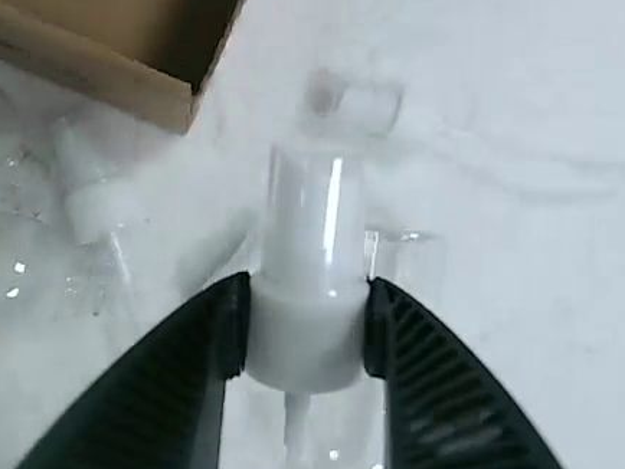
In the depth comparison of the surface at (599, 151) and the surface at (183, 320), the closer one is the surface at (183, 320).
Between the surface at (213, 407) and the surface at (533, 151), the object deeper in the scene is the surface at (533, 151).
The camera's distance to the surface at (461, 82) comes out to 26.0 cm.
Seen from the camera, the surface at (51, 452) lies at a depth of 8.7 cm.
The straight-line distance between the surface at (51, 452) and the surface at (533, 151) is 22.4 cm.
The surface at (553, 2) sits 26.9 cm from the camera.
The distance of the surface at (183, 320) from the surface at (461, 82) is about 18.0 cm.
